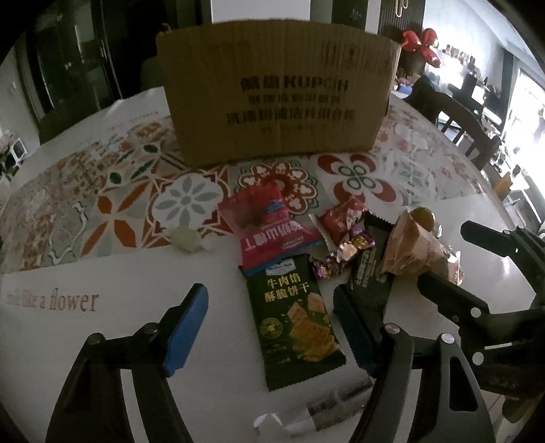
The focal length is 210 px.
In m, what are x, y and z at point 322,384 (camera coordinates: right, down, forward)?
(0.033, 0.104, 0.103)

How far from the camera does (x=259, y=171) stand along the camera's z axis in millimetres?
220

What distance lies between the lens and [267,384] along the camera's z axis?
10.3 cm

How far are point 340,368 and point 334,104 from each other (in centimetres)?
22.7

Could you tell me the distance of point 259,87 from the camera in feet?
0.52

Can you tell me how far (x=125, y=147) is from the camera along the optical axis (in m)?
0.27

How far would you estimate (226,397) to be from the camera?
97mm

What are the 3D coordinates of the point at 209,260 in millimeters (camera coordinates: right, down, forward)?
(-49, 30, 158)

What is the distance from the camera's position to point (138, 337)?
6.2 cm

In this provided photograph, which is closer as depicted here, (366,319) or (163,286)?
(366,319)

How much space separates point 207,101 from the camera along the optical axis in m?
0.16

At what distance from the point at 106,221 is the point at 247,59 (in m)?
0.21

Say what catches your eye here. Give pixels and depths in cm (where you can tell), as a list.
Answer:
- cardboard box (275,93): 16.7 cm
- patterned mat (110,204): 19.6 cm
- white round table (83,341)
- green cracker pack (293,320): 12.1 cm

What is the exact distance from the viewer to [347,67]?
5.90 inches

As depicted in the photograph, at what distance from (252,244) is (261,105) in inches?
4.97

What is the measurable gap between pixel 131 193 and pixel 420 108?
0.81 m

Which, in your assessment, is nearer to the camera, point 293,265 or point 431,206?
point 293,265

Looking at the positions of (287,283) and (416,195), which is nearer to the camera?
(287,283)
